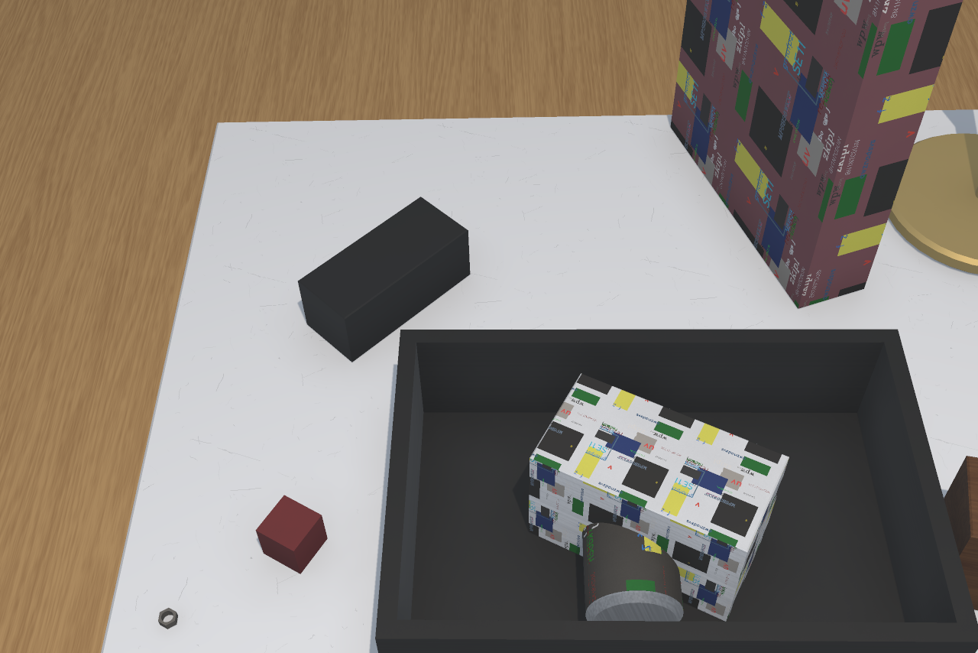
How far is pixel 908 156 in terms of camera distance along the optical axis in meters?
0.728

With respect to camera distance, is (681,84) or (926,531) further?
(681,84)

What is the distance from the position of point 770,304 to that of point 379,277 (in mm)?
273

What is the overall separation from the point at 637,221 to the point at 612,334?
0.189 metres

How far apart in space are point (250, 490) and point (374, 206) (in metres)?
0.257

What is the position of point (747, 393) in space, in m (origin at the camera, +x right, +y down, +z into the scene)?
(0.163, 0.042, 0.739)

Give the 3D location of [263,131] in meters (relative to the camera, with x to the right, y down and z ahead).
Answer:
(-0.182, -0.158, 0.944)

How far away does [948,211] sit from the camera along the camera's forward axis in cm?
85.2

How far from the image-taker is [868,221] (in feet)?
2.508

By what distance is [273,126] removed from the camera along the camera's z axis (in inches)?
37.31

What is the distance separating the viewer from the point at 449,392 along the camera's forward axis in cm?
74.2

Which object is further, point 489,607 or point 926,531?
point 489,607

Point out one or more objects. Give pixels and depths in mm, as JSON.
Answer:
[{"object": "box", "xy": [385, 277], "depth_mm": 777}, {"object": "block", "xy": [292, 534], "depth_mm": 676}]

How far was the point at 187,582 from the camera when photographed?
0.688 meters

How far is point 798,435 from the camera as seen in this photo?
74.3 centimetres

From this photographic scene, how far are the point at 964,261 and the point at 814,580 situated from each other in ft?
0.929

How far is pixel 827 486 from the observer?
28.27 inches

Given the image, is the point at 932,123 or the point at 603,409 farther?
the point at 932,123
